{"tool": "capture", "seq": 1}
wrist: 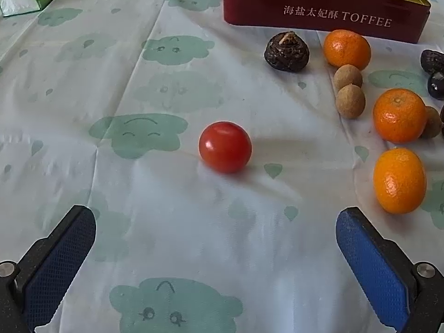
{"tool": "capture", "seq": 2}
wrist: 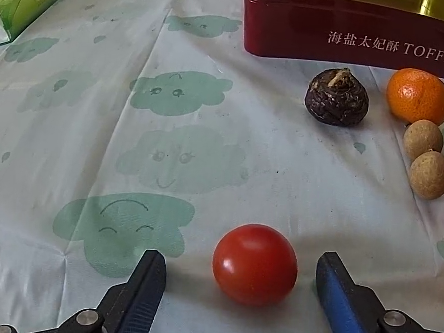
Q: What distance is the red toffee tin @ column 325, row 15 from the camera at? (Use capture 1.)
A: 25.8 centimetres.
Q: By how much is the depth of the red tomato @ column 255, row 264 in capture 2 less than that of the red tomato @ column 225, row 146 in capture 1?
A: 5.8 centimetres.
